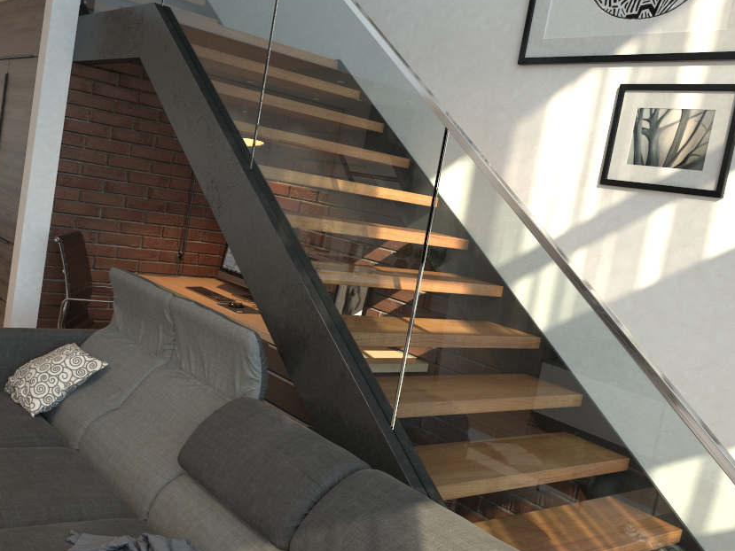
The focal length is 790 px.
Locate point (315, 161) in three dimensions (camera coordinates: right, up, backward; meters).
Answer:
(-0.19, 0.41, -2.82)

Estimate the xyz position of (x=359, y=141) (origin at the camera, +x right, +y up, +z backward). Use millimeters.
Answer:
(-27, 452, -2644)

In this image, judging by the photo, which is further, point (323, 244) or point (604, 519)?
point (323, 244)

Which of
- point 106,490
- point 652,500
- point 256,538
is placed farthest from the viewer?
point 106,490

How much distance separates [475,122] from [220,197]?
133 centimetres

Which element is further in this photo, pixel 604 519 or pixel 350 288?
pixel 350 288

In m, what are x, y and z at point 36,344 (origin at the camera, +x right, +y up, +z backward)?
(-1.50, -0.31, -3.51)

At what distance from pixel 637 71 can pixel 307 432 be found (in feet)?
6.44

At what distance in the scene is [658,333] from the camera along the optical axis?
3.05 metres

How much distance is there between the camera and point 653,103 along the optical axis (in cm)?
311

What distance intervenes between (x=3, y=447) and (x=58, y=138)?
2.38 m

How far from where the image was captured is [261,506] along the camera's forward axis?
7.27ft

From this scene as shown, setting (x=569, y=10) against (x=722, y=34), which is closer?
(x=722, y=34)

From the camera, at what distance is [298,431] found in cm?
243

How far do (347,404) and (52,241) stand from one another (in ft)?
9.76

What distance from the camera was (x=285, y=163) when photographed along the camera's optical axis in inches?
117

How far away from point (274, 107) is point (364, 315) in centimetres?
99

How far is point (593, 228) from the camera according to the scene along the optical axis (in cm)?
329

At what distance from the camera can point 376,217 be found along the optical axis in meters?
2.55

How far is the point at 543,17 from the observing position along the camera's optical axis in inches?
139

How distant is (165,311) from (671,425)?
2095mm

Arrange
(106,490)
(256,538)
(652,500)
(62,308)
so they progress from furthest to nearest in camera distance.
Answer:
(62,308) > (106,490) > (256,538) > (652,500)

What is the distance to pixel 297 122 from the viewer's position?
9.58 feet
